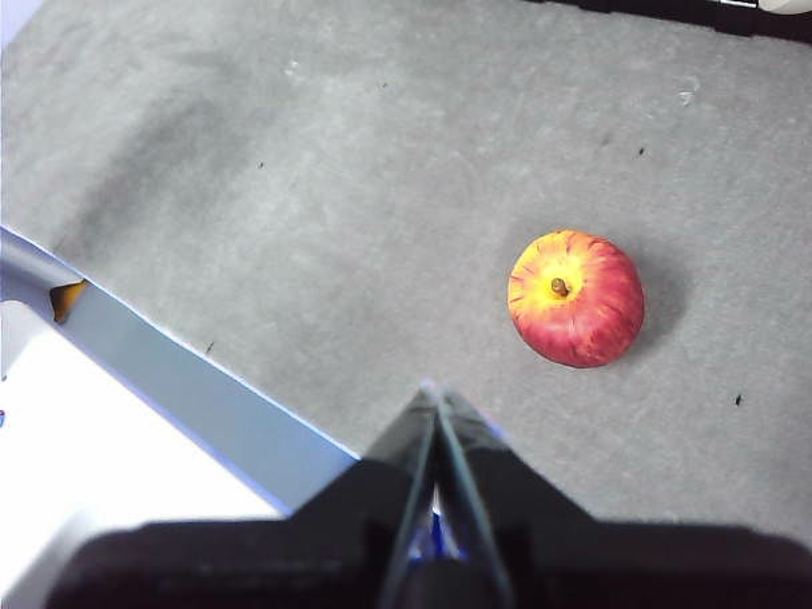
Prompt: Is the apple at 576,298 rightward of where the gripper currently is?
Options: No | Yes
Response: Yes

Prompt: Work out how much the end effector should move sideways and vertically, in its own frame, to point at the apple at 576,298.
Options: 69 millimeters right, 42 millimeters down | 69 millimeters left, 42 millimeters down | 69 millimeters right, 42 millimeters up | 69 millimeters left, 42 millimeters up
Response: 69 millimeters right, 42 millimeters down

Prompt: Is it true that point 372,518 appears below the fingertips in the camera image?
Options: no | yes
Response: yes

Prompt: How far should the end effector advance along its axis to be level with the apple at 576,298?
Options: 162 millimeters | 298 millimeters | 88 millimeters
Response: 162 millimeters

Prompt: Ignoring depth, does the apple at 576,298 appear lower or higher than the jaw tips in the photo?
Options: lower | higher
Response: higher

